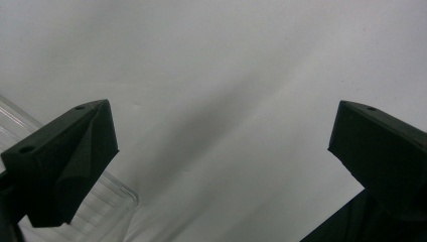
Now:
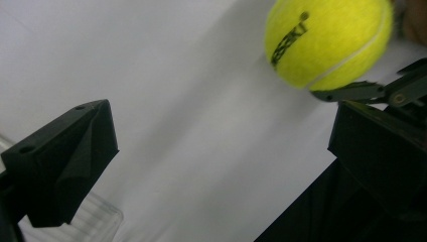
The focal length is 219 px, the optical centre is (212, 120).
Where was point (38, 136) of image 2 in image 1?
on the gripper
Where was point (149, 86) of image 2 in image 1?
[193, 21]
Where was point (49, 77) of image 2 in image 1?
out of view
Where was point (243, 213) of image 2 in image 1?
[295, 207]
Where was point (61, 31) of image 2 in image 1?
out of view
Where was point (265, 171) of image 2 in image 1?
[331, 155]
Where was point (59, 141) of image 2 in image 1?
on the gripper
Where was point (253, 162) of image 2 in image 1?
[318, 142]
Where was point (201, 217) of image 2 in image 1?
[243, 209]
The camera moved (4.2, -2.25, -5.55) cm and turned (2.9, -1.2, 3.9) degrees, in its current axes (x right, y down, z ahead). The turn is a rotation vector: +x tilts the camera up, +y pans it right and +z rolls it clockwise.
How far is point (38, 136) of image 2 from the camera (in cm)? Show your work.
In image 1: it moves with the camera, so can't triangulate
Depth by eye ≈ 5.9 cm
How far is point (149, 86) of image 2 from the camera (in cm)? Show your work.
In image 1: (193, 21)
Lens distortion: small
Corrected for the turn = (193, 21) rotated by (-2.9, 1.2, -3.9) degrees = (192, 36)
Shift in y = 36 − 86 = -50 px
Pixels from centre = 36 − 120 = -84 px
Depth = (focal length × move down − pixels from centre × move ahead) ÷ shift = (219 × (-2.25) − (-84) × (-5.55)) ÷ (-50) = (-492.75 − 466.2) ÷ (-50) = -958.95 ÷ (-50) = 19.2 cm
